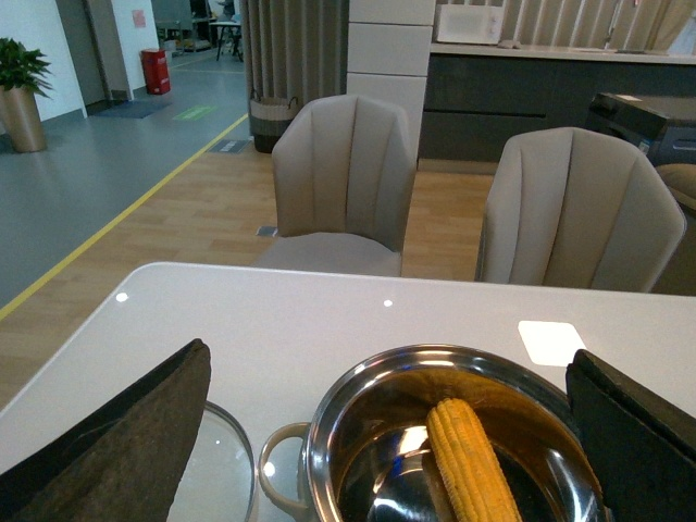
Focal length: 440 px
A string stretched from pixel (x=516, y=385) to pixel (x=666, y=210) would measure ninety-two centimetres.
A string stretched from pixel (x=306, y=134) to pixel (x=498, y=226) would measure seventy-one centimetres.
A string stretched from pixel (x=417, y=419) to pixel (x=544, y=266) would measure ninety-two centimetres.
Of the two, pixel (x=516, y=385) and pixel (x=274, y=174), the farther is pixel (x=274, y=174).
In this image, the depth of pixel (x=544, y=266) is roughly one hundred twenty centimetres.
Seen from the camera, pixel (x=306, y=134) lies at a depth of one hundred forty-four centimetres.
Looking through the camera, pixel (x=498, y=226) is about one hundred eight centimetres away.
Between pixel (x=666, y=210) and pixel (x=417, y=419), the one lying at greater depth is pixel (x=666, y=210).
